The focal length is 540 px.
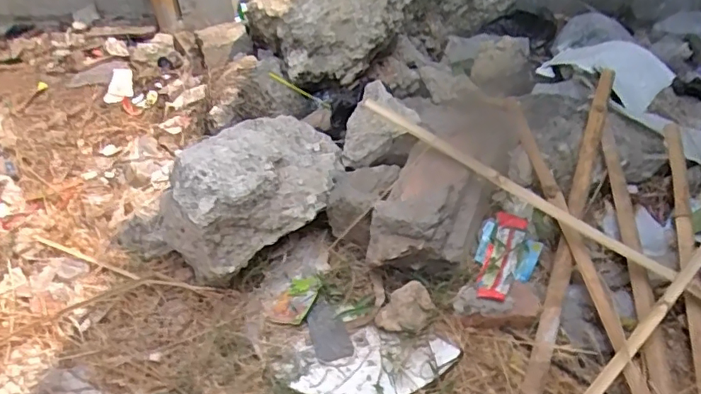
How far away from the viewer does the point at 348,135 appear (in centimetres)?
109.3

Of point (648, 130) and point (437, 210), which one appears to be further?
point (648, 130)

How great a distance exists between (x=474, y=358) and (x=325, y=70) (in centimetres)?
67.5

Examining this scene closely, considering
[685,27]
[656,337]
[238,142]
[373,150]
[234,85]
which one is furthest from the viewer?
[685,27]

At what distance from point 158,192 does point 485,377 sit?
72.0cm

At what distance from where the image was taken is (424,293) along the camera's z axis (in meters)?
0.887

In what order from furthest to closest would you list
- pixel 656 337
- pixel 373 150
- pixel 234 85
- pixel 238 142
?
pixel 234 85
pixel 373 150
pixel 238 142
pixel 656 337

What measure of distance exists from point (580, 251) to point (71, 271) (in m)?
0.905

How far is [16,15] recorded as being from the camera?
5.323ft

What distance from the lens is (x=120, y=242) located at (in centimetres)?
104.2

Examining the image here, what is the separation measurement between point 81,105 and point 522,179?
3.541 feet

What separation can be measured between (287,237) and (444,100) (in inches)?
20.56

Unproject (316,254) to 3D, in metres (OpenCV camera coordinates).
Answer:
(-0.065, 0.110, 1.036)

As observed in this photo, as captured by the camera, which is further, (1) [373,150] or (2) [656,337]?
(1) [373,150]

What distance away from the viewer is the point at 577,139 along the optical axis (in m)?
1.089

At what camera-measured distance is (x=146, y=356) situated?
35.26 inches

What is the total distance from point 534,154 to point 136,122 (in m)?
0.936

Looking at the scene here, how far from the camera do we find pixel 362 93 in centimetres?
115.9

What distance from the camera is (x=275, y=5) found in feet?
4.111

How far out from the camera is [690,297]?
2.809 feet

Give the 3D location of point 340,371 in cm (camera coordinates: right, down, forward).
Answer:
(-1.6, 27.1, 84.5)

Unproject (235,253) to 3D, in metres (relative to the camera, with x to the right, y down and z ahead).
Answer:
(-0.190, 0.093, 0.900)
